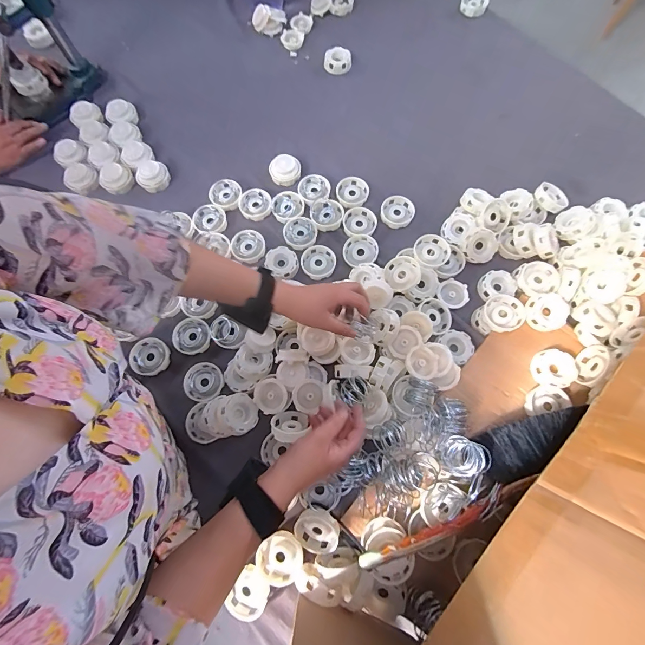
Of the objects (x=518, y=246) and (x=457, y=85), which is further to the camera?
(x=457, y=85)

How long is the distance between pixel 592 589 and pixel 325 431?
24.2cm

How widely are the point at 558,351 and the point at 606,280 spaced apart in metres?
0.154

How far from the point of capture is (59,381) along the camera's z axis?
0.238 m

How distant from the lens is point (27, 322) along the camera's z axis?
24.2 cm

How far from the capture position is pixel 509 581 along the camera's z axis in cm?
27.0

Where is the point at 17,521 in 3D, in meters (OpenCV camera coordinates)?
(-0.160, 0.105, 0.179)

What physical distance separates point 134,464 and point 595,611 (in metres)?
0.338

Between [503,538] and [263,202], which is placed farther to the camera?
[263,202]

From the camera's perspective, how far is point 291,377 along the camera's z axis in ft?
1.739

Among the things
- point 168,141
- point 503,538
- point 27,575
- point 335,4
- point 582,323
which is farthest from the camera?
point 335,4

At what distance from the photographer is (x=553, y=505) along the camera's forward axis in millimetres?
293

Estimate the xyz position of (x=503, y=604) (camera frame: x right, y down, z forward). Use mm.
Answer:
(138, 215, 262)

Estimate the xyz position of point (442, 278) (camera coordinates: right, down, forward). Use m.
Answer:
(0.208, -0.075, 0.604)

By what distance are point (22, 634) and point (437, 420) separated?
1.412ft

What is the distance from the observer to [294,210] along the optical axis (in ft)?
2.109

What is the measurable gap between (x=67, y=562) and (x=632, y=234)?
31.93 inches

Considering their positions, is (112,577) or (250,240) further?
(250,240)

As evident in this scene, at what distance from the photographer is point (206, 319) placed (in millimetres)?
582

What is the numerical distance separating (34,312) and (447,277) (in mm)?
555

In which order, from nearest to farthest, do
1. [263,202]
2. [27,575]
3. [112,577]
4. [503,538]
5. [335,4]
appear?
[27,575]
[112,577]
[503,538]
[263,202]
[335,4]

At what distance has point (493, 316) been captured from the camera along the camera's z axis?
56.2 cm

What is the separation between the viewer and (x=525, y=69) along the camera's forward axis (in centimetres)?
74.5
